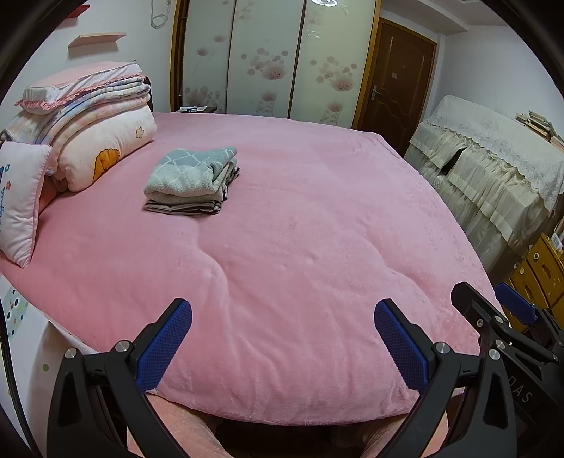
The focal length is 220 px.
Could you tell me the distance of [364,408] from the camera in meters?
0.252

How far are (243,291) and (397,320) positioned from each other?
322mm

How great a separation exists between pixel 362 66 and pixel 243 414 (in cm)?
256.4

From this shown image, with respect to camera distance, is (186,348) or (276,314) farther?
(276,314)

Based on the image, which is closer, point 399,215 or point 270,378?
point 270,378

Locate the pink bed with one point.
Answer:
(300, 247)

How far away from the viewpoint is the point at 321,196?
64.5cm

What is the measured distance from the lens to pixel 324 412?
251mm

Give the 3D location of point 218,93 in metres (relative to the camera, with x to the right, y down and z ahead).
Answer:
(-0.688, -1.600, 1.931)

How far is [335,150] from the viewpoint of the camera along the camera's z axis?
1.016 m

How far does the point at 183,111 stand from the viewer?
67.08 inches

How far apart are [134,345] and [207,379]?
260 millimetres

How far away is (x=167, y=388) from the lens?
24.5 cm

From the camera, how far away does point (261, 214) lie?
54.5cm

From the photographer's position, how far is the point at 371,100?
89.58 inches

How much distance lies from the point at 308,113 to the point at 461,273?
2131 mm

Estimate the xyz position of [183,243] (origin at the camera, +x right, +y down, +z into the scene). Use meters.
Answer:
(-0.217, 0.010, 0.450)

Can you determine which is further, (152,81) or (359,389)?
(152,81)
